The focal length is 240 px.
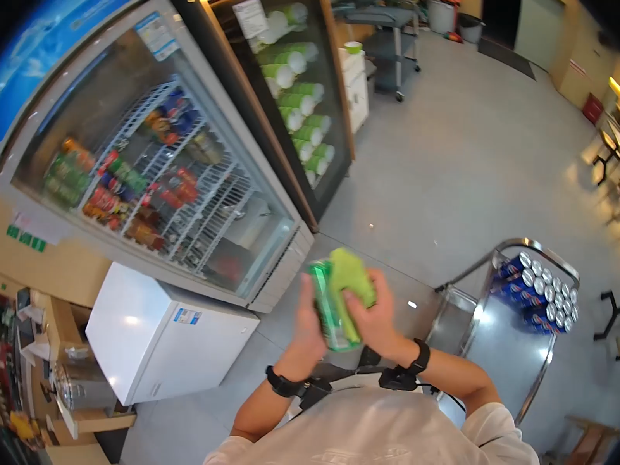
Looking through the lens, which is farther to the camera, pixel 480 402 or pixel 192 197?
pixel 192 197

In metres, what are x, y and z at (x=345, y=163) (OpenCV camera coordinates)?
(0.232, -0.456, 1.516)

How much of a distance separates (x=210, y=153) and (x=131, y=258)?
0.487 m

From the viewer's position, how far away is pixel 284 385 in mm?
313

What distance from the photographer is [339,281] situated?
0.319 meters

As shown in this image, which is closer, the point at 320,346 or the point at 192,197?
the point at 320,346

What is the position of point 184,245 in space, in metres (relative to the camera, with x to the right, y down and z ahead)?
(-0.563, 0.051, 0.965)

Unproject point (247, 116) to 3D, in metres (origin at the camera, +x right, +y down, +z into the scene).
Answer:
(-0.204, -0.379, 0.695)

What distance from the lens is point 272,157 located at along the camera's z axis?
0.885m

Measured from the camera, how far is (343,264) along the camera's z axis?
1.065 feet

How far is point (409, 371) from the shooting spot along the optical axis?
12.48 inches

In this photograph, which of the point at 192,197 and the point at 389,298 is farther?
the point at 192,197

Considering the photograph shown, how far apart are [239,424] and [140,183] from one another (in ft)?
2.342

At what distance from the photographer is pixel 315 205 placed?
1381mm

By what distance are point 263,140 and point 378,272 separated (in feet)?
2.188

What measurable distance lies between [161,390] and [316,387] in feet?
3.379

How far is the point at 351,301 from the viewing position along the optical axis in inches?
12.31

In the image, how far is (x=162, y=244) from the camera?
2.619 feet

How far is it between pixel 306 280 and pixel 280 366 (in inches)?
5.73

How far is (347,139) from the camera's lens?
1425 millimetres

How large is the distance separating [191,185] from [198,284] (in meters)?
0.412
